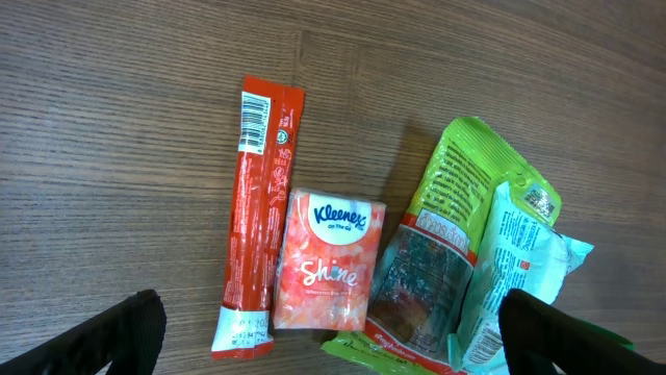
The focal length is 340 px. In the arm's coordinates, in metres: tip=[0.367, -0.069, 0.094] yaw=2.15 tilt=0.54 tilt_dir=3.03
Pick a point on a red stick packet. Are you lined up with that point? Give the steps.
Red stick packet: at (260, 208)
Spot straight below the gripper: (270, 241)
Error right in the picture ≈ -0.005 m
Error up in the picture ≈ 0.018 m
Picture right, in the arm's axes = (cos(yaw), sin(yaw)) = (cos(2.15), sin(2.15)) = (-0.547, 0.837)
Picture up, in the arm's axes = (-sin(yaw), cos(yaw)) = (-0.837, -0.547)
Move = error right × picture right + error up × picture up = -0.005 × (-0.547, 0.837) + 0.018 × (-0.837, -0.547) = (-0.012, -0.014) m
New position = tip + move = (0.367, -0.069) + (-0.012, -0.014) = (0.355, -0.083) m
Distance to move = √((-0.012)² + (-0.014)²) = 0.018 m
Lined up (within 0.02 m)? 0.018 < 0.02, so yes
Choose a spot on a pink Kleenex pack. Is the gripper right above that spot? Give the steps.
Pink Kleenex pack: at (328, 259)
Spot straight below the gripper: (270, 241)
Error right in the picture ≈ 0.028 m
Error up in the picture ≈ -0.009 m
Picture right, in the arm's axes = (cos(yaw), sin(yaw)) = (cos(2.15), sin(2.15)) = (-0.547, 0.837)
Picture up, in the arm's axes = (-sin(yaw), cos(yaw)) = (-0.837, -0.547)
Move = error right × picture right + error up × picture up = 0.028 × (-0.547, 0.837) + (-0.009) × (-0.837, -0.547) = (-0.008, 0.028) m
New position = tip + move = (0.367, -0.069) + (-0.008, 0.028) = (0.359, -0.041) m
Distance to move = √((-0.008)² + 0.028²) = 0.029 m
Lined up (within 0.02 m)? 0.029 ≥ 0.02, so no
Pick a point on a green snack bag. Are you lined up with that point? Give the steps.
Green snack bag: at (447, 250)
Spot straight below the gripper: (270, 241)
Error right in the picture ≈ 0.107 m
Error up in the picture ≈ -0.009 m
Picture right, in the arm's axes = (cos(yaw), sin(yaw)) = (cos(2.15), sin(2.15)) = (-0.547, 0.837)
Picture up, in the arm's axes = (-sin(yaw), cos(yaw)) = (-0.837, -0.547)
Move = error right × picture right + error up × picture up = 0.107 × (-0.547, 0.837) + (-0.009) × (-0.837, -0.547) = (-0.051, 0.094) m
New position = tip + move = (0.367, -0.069) + (-0.051, 0.094) = (0.316, 0.025) m
Distance to move = √((-0.051)² + 0.094²) = 0.107 m
Lined up (within 0.02 m)? 0.107 ≥ 0.02, so no
